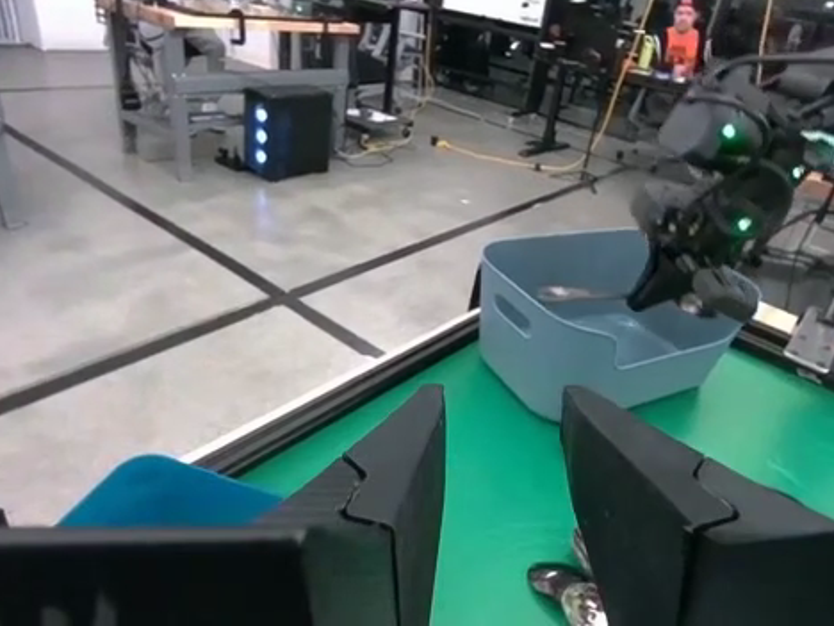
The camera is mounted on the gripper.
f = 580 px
> How far is the fingertip position from the grey-blue bin near <590, 332>?
approximately 36.9 cm
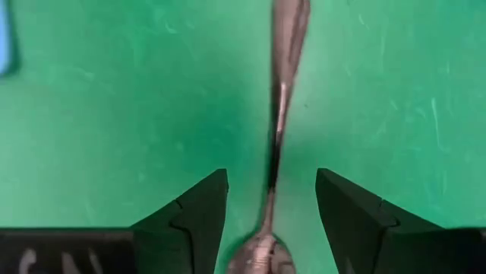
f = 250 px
> How far is the fingertip position from the plain metal spoon near <277, 121>?
approximately 3.2 cm
